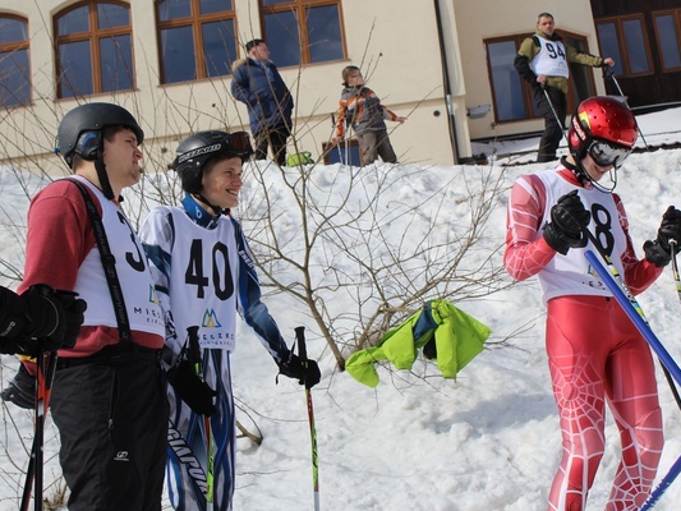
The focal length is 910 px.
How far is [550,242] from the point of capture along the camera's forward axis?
12.3 feet

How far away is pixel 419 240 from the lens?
8711mm

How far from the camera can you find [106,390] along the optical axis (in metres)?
2.95

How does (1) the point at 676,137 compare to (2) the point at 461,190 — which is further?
(1) the point at 676,137

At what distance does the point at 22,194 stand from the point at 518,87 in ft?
32.6

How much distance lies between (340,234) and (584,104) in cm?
464

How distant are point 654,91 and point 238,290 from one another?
16204 millimetres

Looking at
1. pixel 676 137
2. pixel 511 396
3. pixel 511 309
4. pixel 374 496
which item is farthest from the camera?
pixel 676 137

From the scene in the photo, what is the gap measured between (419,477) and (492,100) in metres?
11.9

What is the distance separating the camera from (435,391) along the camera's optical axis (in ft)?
21.4

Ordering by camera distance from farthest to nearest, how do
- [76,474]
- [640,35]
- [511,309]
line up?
[640,35] > [511,309] > [76,474]

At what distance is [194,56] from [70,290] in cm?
1288

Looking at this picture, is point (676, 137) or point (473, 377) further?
point (676, 137)

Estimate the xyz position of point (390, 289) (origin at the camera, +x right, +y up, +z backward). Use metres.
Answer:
(0.42, -0.28, -7.66)

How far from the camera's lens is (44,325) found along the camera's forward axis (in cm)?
251

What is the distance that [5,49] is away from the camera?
601 inches

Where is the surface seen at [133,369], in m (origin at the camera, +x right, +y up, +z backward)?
(-0.70, -0.38, -3.06)

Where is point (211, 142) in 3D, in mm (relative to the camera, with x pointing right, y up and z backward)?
(-560, 491, -3946)

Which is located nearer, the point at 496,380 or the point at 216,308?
the point at 216,308

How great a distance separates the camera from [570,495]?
12.0 ft

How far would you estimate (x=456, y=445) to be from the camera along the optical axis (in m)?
5.90

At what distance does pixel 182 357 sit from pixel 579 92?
47.7 feet

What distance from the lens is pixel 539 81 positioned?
11.2 metres
